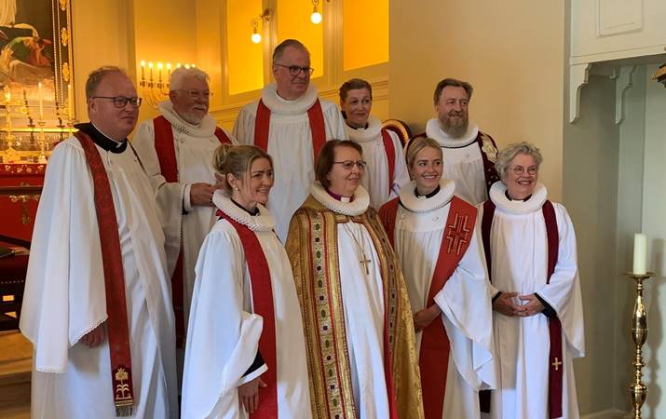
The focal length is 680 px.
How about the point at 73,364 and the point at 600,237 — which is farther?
the point at 600,237

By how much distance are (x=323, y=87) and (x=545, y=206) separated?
151 inches

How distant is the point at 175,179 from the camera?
130 inches

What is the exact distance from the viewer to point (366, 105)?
3.75m

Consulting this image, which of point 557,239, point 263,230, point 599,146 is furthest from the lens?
point 599,146

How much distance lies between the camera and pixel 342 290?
288 centimetres

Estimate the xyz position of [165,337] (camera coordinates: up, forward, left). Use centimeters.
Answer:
(-55, 291, 72)

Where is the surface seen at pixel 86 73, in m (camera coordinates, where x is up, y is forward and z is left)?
(1.60, 7.91, 2.89)

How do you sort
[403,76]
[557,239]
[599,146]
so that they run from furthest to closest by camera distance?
[403,76]
[599,146]
[557,239]

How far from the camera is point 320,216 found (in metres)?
2.94

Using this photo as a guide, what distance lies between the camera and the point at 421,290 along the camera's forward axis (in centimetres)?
326

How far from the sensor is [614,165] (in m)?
4.21

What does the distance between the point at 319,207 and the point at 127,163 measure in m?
0.85

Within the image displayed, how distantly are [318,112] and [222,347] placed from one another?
153 centimetres

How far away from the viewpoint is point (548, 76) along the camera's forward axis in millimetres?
3955

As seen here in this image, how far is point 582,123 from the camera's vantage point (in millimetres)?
4004

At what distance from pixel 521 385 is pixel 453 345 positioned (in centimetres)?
40

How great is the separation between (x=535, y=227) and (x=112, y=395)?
2104mm

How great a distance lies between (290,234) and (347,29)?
14.1ft

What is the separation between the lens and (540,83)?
4.00 metres

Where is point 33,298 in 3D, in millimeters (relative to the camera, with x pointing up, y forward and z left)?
(-355, 2703, 1194)

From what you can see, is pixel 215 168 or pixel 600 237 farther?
pixel 600 237

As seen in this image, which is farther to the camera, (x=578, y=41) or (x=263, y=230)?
(x=578, y=41)
